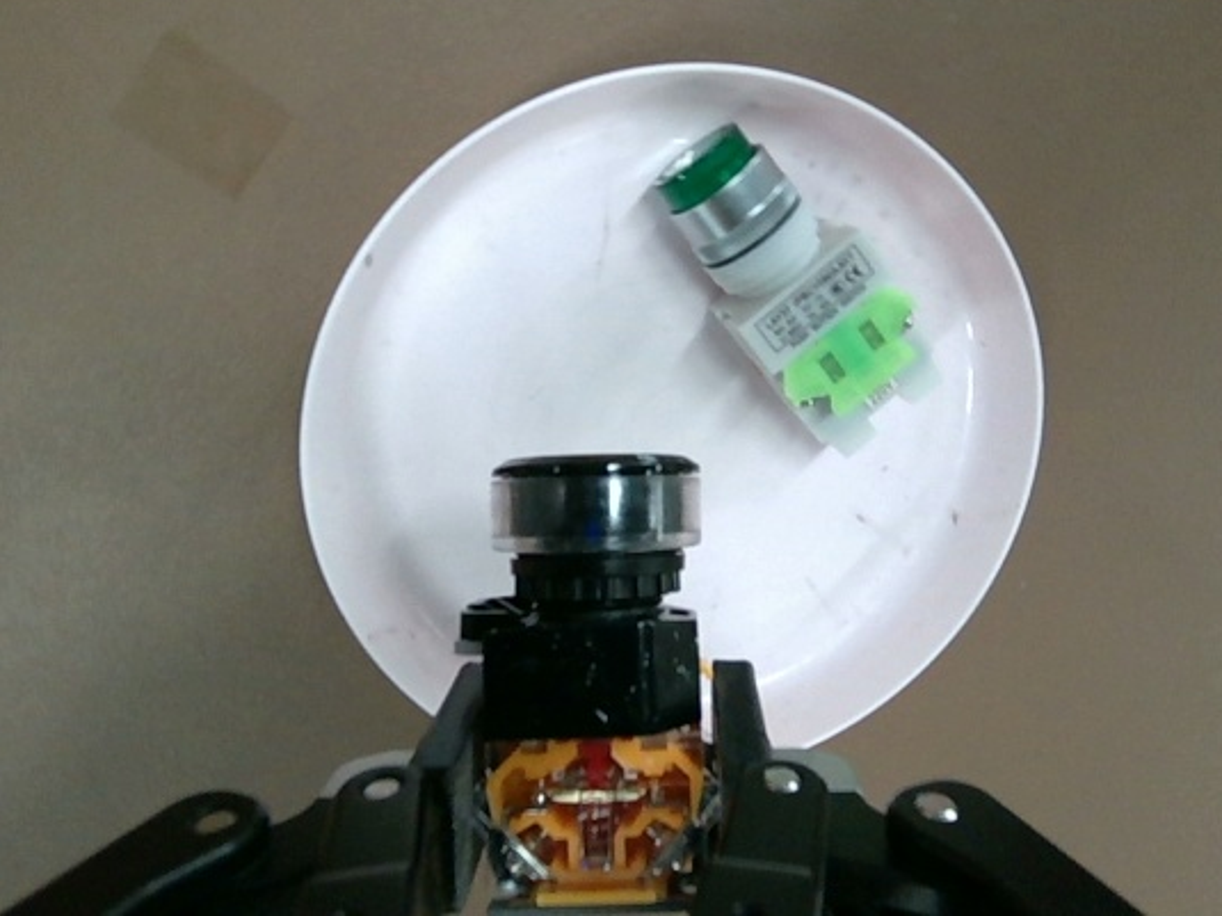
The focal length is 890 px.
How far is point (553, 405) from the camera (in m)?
0.223
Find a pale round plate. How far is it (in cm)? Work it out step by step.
Position in the image: (515, 311)
Edge pixels: (312, 363), (1040, 431)
Size in pixels = √((1040 - 312)² + (431 - 363)²) = 731 px
Physical size ≈ 18.2 cm
Depth = focal length · physical size / size in pixels = 890 · 18.2 / 731 = 22.2 cm
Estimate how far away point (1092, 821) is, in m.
0.297
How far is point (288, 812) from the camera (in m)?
0.236
